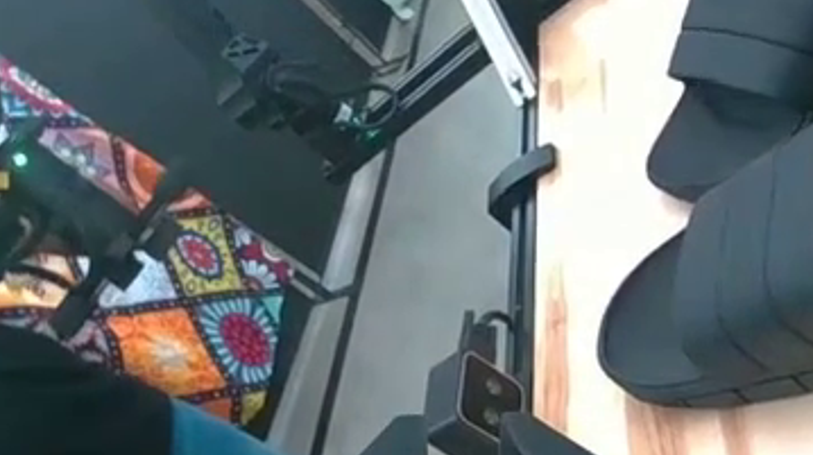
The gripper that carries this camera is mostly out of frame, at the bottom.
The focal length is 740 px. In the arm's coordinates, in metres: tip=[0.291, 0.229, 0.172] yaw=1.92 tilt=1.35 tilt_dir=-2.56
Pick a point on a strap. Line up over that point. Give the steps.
Strap: pixel (766, 315)
Spot straight below the gripper: below the image
Offset right in the image: about 0.029 m
Offset up in the image: about 0.121 m
Image right, in the arm's axes = (cos(yaw), sin(yaw)) = (cos(1.92), sin(1.92)) = (-0.342, 0.940)
Image up, in the arm's axes = (-sin(yaw), cos(yaw)) = (-0.940, -0.342)
Move = offset right * image right + offset up * image up = 0.029 * (-0.342, 0.940) + 0.121 * (-0.940, -0.342) = (-0.124, -0.014) m
Target = tip + move = (0.291, 0.229) + (-0.124, -0.014) = (0.167, 0.215) m
Length of the move = sqrt((-0.124)^2 + (-0.014)^2) = 0.125 m
Lined up to begin with (within 0.02 m)? 0.125 >= 0.02, so no
